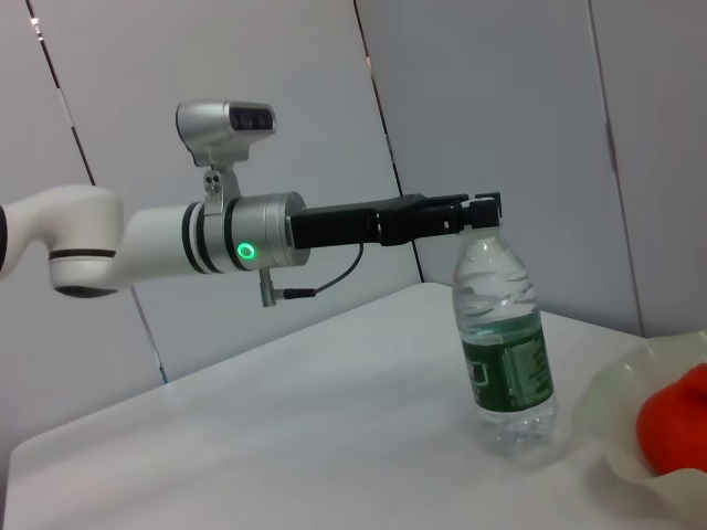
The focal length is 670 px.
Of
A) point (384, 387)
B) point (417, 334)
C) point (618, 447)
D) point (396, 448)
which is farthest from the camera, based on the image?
point (417, 334)

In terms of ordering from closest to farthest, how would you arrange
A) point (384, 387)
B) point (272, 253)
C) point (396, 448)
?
point (272, 253) < point (396, 448) < point (384, 387)

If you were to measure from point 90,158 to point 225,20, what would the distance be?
0.247 meters

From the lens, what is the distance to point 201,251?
1.660 ft

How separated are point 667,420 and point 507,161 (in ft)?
1.329

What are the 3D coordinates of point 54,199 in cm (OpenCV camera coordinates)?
(-23.7, -5.2, 52.3)

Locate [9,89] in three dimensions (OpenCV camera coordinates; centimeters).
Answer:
(-40.0, -20.1, 76.9)

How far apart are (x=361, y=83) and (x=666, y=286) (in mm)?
518

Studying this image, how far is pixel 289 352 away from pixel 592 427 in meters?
0.494

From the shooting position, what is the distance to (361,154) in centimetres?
97.2

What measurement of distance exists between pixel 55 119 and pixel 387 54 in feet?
1.408

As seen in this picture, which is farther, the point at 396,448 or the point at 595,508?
the point at 396,448

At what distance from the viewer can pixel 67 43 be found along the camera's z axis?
0.787 m

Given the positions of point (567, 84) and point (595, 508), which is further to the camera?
point (567, 84)

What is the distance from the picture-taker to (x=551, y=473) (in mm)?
491

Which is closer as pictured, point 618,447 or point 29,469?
point 618,447

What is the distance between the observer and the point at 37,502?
0.644 m

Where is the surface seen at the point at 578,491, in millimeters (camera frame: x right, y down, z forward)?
(149, 155, 464)

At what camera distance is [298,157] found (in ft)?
3.046

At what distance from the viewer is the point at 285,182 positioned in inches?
36.34

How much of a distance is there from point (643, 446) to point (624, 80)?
32.0 centimetres

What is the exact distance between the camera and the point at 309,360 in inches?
32.67

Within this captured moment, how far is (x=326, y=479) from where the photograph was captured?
55.9 centimetres
